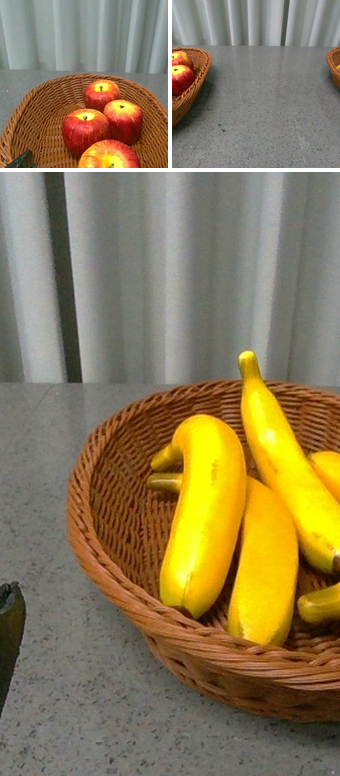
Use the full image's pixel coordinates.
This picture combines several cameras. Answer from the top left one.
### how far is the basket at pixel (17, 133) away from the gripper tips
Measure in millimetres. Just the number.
205

